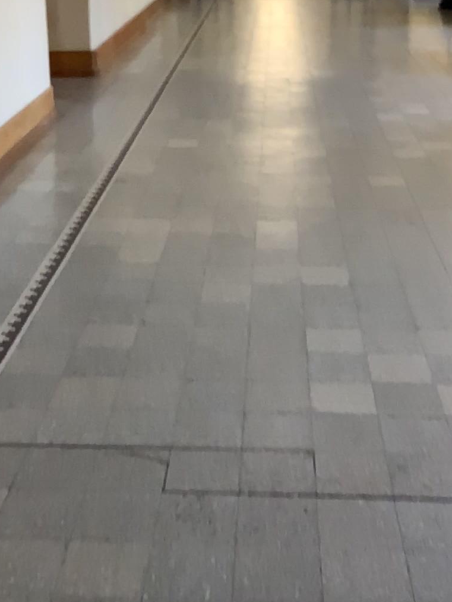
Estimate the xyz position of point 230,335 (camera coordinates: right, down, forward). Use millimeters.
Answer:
(15, 122, 3441)

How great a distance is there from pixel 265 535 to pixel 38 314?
4.97 ft

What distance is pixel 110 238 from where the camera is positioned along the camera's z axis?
432 cm

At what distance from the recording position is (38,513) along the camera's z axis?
2.48 m

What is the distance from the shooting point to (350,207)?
4.73 m

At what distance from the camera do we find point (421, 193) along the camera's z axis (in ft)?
16.1

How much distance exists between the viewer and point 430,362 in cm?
323

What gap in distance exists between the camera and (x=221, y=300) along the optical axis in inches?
147

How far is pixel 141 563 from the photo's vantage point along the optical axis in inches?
91.0

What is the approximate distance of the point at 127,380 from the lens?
10.3ft

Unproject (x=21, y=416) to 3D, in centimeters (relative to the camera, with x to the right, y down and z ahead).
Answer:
(-61, 34, 292)

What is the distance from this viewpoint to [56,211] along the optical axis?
4.62m

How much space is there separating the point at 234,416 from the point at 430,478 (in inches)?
24.2

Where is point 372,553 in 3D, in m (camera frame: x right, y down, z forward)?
(0.35, 0.59, 2.34)
